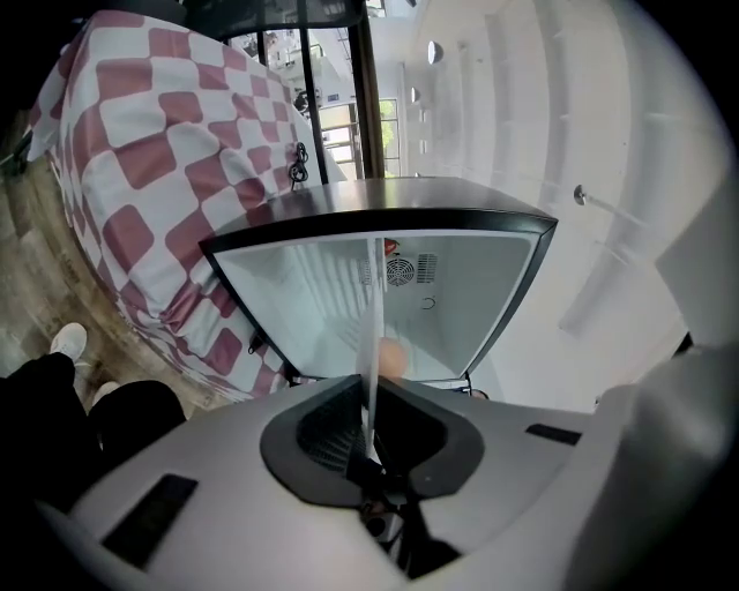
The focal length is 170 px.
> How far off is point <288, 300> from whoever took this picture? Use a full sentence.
Along the camera's viewing axis, point <288, 300> is 37.3 cm out.
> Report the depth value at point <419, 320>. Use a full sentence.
Point <419, 320> sits 53.1 cm from the camera.
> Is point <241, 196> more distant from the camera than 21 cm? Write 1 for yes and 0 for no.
1
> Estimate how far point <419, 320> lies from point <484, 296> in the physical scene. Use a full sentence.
Point <484, 296> and point <419, 320> are 28.2 cm apart.
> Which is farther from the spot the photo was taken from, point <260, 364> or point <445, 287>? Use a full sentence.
Of point <260, 364> and point <445, 287>, the more distant from the viewpoint is point <445, 287>.
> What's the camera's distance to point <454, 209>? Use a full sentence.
The z-distance from the camera to point <454, 209> is 14.5 cm.
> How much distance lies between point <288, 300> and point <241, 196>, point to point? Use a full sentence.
A straight line from point <288, 300> to point <241, 196> would be 24.3 cm long.
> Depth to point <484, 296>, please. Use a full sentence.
Relative to the camera, point <484, 296> sits at a depth of 26.3 cm.
